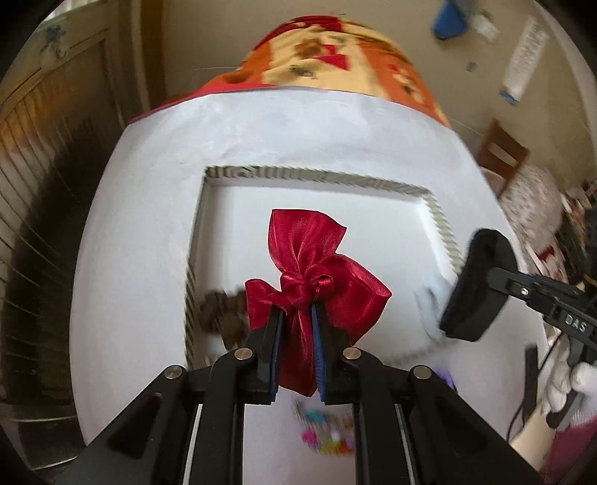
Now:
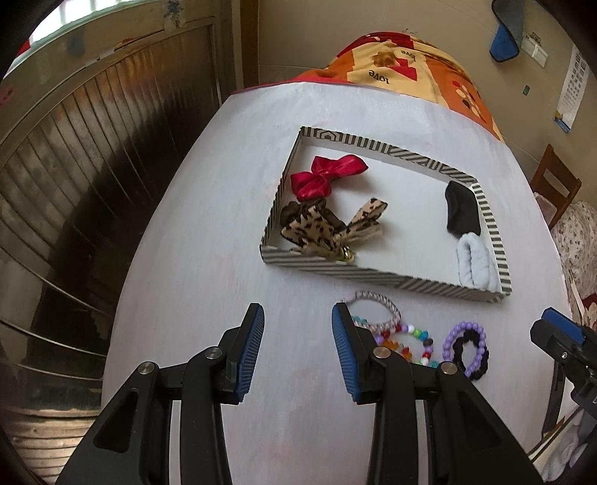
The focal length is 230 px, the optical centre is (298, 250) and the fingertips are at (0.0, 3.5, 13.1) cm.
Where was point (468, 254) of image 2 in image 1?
[431, 299]
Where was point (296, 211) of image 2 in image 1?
[215, 306]
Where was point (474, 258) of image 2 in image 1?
[439, 304]
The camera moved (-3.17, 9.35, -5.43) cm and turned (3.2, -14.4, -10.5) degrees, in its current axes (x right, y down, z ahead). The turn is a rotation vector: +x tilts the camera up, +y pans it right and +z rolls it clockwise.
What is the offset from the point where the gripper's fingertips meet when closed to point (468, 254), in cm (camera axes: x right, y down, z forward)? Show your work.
Same point in image 1: (431, 299)
Lens distortion: too large to triangulate
Estimated depth ≈ 24.2 cm
Right of the camera ≈ 22.4 cm
Down from the camera ≈ 0.6 cm
Offset = (right, down, depth) − fingertips = (22.4, 0.6, 24.2) − (0.0, 3.5, 13.1) = (22.4, -2.9, 11.1) cm
Would the fingertips close on that exact spot? no
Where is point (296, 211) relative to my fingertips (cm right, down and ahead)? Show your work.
Same point in image 1: (215, 306)
Lens distortion: small
Without the rotation = (215, 306) rotated by (-3.2, 14.4, 10.5) degrees = (266, 306)
Parallax in y = 306 − 211 = 95 px
Pixels from centre = 306 − 250 = 56 px
Depth = (focal length × move down − pixels from centre × move ahead) ÷ parallax = (230 × 9.35 − 56 × (-5.43)) ÷ 95 = (2150.5 − (-304.08)) ÷ 95 = 2454.58 ÷ 95 = 25.8 cm
Right of the camera = (x − centre x) × depth ÷ focal length = (296 − 298) × 25.8 ÷ 230 = -0.2 cm
Down from the camera = (y − centre y) × depth ÷ focal length = (211 − 250) × 25.8 ÷ 230 = -4.4 cm
Offset = (right, down, depth) − fingertips = (-0.2, -4.4, 25.8) − (0.0, 3.5, 13.1) = (-0.2, -7.9, 12.7) cm
Would the fingertips close on that exact spot? no
